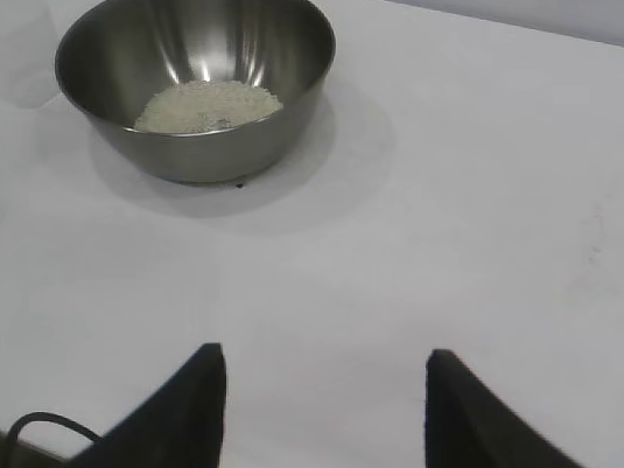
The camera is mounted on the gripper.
**Question:** Quick one: how much further out is the spot at column 70, row 162 than the spot at column 551, row 335 (millimeters)? Reply in plain English.
**Answer:** Behind the spot at column 551, row 335, at a greater camera distance, sits the spot at column 70, row 162, by 106 mm.

**Question:** How far from the camera would you say the spot at column 161, row 313 is (millimeters)? Reply in plain English.
**Answer:** The z-distance from the camera to the spot at column 161, row 313 is 399 mm.

**Question:** Compute the depth of the spot at column 433, row 118 in camera coordinates. Use millimeters. Reply in plain English.
**Answer:** The spot at column 433, row 118 is at a depth of 520 mm.

**Question:** How far is the spot at column 400, row 298 away from the spot at column 397, row 365 (millimeters)? Reply in plain English.
**Answer:** A straight line from the spot at column 400, row 298 to the spot at column 397, row 365 would be 50 mm long.

**Question:** Depth of the spot at column 397, row 365 from the viewer (millimeters)? Reply in plain English.
**Answer:** The spot at column 397, row 365 lies at roughly 371 mm from the camera.

**Question:** Work out whether the spot at column 400, row 298 or the spot at column 223, row 63 is the more distant one. Reply in plain English.
**Answer:** When the spot at column 400, row 298 and the spot at column 223, row 63 are compared by camera distance, the farther is the spot at column 223, row 63.

